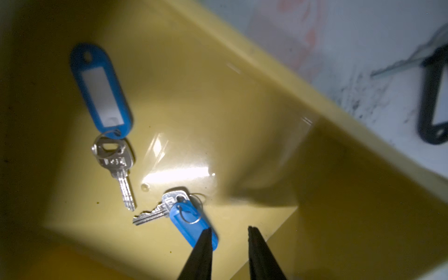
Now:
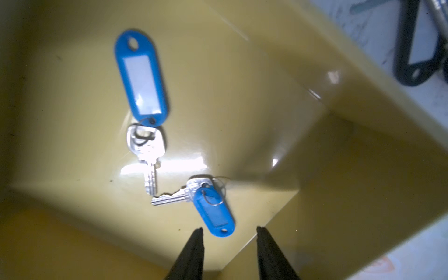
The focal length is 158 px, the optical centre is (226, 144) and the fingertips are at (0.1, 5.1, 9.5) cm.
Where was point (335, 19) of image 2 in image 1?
[355, 84]
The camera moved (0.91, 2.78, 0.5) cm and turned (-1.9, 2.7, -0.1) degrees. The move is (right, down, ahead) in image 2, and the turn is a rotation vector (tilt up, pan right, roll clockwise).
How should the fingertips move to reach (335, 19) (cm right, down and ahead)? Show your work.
Match in image 1: (355, 84)
Lens distortion: small
Corrected for the turn = (355, 84) rotated by (1.9, -2.7, 0.1) degrees = (345, 80)
Shift in y = 80 - 19 = 61 px
Pixels from centre = 80 - 144 = -64 px
Depth = (focal length * move down - pixels from centre * move ahead) / shift = (158 * 2.78 - (-64) * 0.5) / 61 = (439.24 - (-32)) / 61 = 471.24 / 61 = 7.7 cm
Right of the camera ≈ 5.3 cm
Down from the camera ≈ -5.7 cm
From the fingertips = (right, down, depth) - fingertips = (5.3, -5.7, 7.7) - (0.1, 5.1, 9.5) = (5.2, -10.8, -1.8) cm
Would the fingertips close on that exact spot? no
